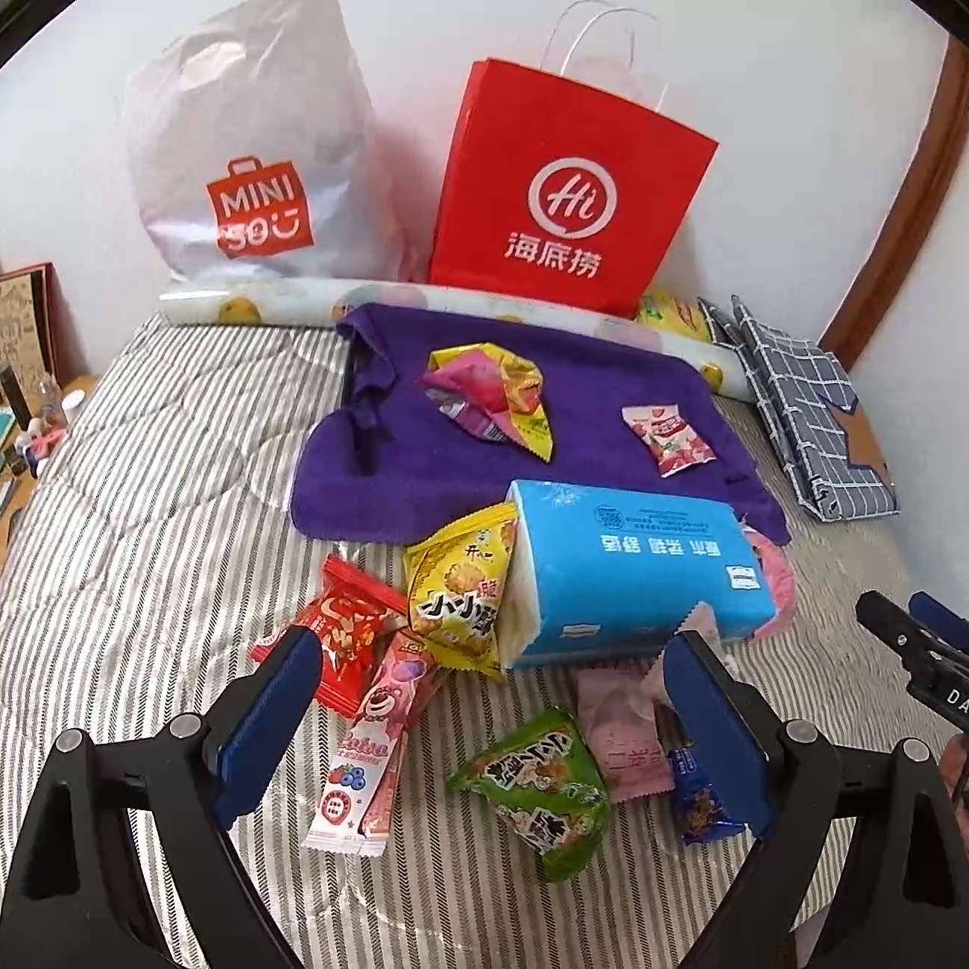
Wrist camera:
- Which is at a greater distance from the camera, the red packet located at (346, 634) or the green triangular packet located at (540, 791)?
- Of the red packet located at (346, 634) and the green triangular packet located at (540, 791), the one with the larger depth is the red packet.
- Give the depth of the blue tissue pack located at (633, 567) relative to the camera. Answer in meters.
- Along the camera's viewing axis, the blue tissue pack located at (633, 567) is 0.217 m out.
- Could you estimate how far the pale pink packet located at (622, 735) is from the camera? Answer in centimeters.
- From the lens, the pale pink packet located at (622, 735) is about 19.8 cm away.
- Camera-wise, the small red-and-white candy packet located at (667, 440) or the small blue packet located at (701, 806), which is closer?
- Of the small red-and-white candy packet located at (667, 440) and the small blue packet located at (701, 806), the shallower in depth is the small blue packet.
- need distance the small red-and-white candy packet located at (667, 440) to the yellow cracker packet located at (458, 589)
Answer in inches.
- The yellow cracker packet located at (458, 589) lies at a distance from the small red-and-white candy packet located at (667, 440) of about 9.8 in.
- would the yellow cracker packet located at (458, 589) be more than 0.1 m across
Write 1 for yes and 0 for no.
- 0
